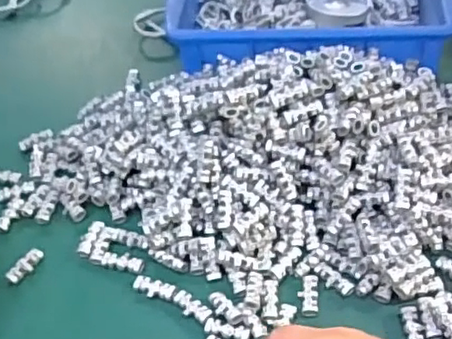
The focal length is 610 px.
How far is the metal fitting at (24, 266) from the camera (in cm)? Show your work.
Edge pixels: (7, 280), (43, 251)
Physical size ≈ 3.3 cm
Size in the image = √((43 - 7)² + (280 - 251)²) = 46 px
Distance = focal length × physical size / size in the image = 610 × 3.3 / 46 = 43.8 cm
